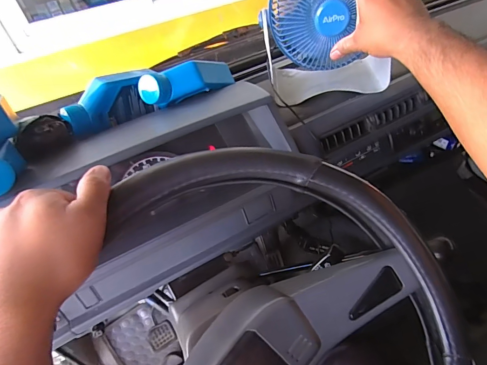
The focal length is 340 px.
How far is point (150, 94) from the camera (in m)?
0.468
